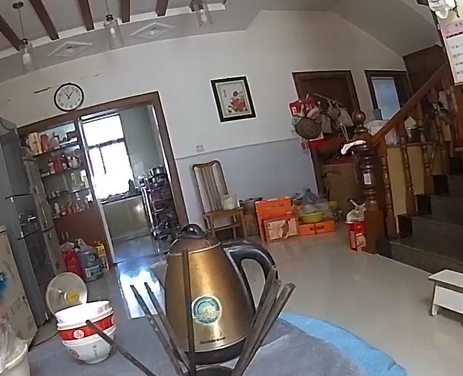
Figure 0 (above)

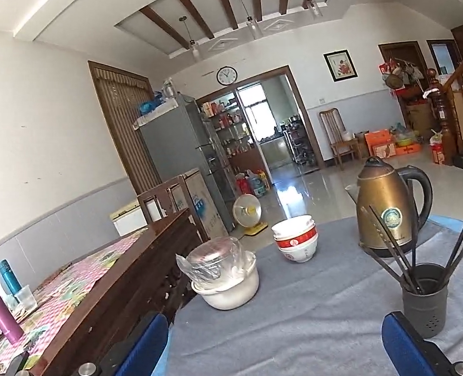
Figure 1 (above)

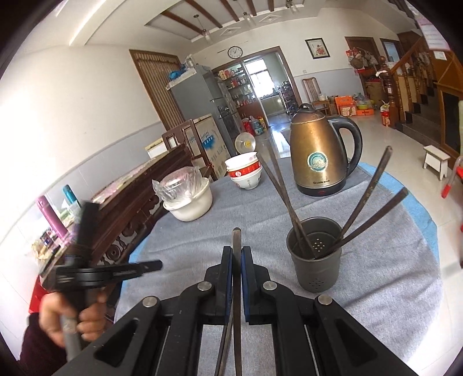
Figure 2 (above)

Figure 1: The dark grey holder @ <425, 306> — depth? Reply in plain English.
In camera coordinates, the dark grey holder @ <425, 306> has a depth of 0.27m.
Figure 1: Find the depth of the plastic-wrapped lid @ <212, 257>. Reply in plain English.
Relative to the camera, the plastic-wrapped lid @ <212, 257> sits at a depth of 0.60m.
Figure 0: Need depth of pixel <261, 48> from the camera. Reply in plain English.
Pixel <261, 48> lies at roughly 5.19m from the camera.
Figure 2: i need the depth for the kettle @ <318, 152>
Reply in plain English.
The distance between the lens and the kettle @ <318, 152> is 0.38m.
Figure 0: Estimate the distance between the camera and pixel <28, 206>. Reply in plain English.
The picture puts pixel <28, 206> at a depth of 3.17m.
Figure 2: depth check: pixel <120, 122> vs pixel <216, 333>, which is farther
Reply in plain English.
Looking at pixel <120, 122> and pixel <216, 333>, the one further back is pixel <120, 122>.
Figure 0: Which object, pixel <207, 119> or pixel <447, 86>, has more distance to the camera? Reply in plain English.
Depth comparison of pixel <207, 119> and pixel <447, 86>: the farther is pixel <207, 119>.
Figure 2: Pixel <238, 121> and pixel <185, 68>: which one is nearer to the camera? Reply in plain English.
Of pixel <238, 121> and pixel <185, 68>, the lower depth value goes to pixel <185, 68>.
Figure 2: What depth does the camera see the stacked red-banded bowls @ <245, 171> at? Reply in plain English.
Judging by eye, the stacked red-banded bowls @ <245, 171> are 0.56m from the camera.
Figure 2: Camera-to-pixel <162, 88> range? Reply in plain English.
Pixel <162, 88> lies at roughly 2.36m from the camera.
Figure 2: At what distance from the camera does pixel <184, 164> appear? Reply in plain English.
Pixel <184, 164> lies at roughly 1.00m from the camera.
